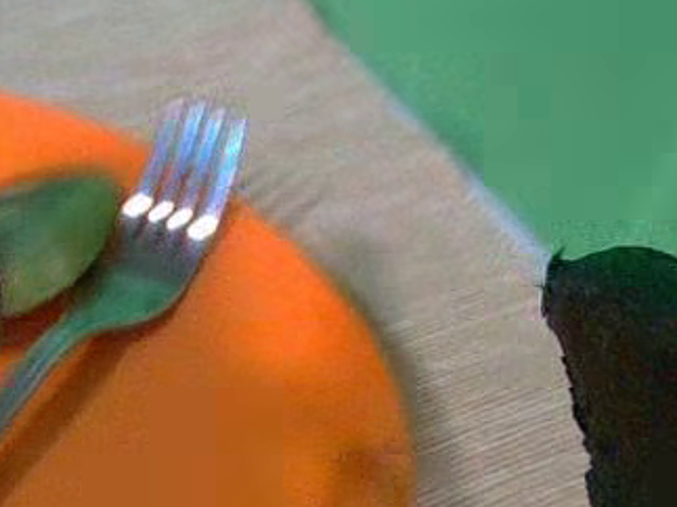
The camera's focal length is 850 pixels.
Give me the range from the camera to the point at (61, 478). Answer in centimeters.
16.7 centimeters from the camera.
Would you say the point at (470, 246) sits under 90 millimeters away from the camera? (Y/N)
N
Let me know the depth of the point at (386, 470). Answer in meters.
It's about 0.171 meters away.
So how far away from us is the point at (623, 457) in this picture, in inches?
3.6 inches.
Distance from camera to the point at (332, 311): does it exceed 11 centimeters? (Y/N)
Y
